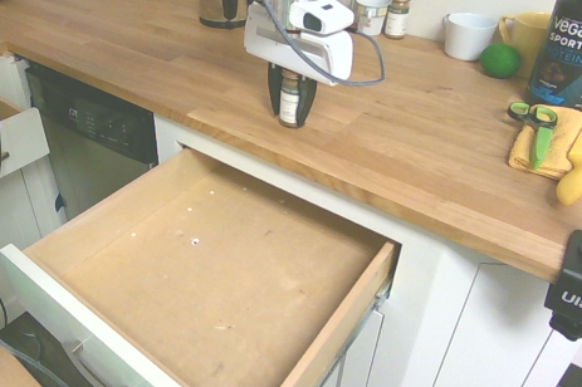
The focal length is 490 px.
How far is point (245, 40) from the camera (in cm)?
83.1
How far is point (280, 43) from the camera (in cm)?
77.0
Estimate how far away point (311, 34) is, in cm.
70.4
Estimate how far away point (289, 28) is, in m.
0.731
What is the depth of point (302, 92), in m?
0.783
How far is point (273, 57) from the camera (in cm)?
79.4
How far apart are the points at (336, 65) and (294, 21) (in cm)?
8.7
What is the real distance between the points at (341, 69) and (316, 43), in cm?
5.4
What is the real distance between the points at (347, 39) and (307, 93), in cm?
11.4
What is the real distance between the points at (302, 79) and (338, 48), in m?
0.097
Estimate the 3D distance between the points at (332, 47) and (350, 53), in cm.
3.7
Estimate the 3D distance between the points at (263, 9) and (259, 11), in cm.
0.9
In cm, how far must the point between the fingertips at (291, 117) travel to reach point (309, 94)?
6.8
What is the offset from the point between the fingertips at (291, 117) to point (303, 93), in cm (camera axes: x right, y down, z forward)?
1.2, -3.6, -5.8
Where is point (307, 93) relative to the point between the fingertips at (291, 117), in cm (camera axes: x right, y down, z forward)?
1.7, -3.5, -6.2
